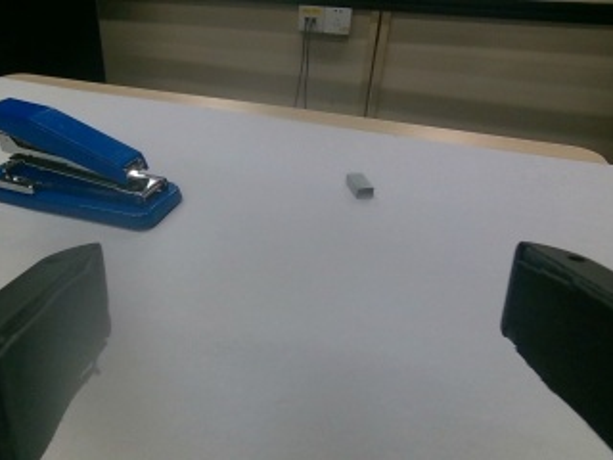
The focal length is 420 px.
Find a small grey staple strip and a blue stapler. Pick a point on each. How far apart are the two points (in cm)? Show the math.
Small grey staple strip: pixel (359, 186), depth ≈ 29.8 cm
Blue stapler: pixel (75, 175), depth ≈ 27.2 cm
Difference across the image ≈ 19.1 cm
Depth difference = 29.8 − 27.2 = 2.6 cm
Total distance = √(difference across the image² + depth difference²) = √(19.1² + 2.6²) = 19.3 cm
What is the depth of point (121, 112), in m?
0.438
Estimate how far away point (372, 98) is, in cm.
145.1
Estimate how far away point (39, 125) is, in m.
0.262
